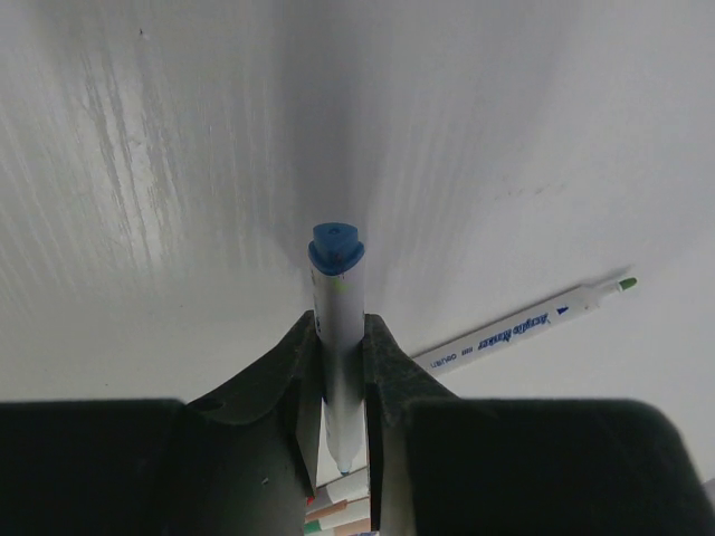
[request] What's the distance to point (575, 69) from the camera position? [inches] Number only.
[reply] 5
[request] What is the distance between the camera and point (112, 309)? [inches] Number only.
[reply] 6
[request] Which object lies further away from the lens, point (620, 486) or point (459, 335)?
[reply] point (459, 335)
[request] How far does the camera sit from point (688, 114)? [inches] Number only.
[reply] 5
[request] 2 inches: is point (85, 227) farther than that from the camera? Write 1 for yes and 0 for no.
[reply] 1
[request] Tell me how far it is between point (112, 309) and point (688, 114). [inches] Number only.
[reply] 8
